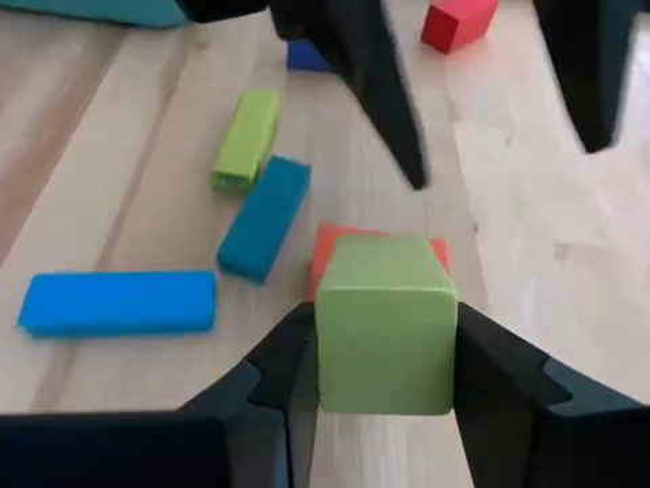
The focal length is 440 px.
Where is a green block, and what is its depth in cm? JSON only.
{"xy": [386, 332], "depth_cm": 9.0}
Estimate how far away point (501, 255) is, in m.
0.242
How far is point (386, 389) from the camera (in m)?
0.093
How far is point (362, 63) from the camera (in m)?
0.120
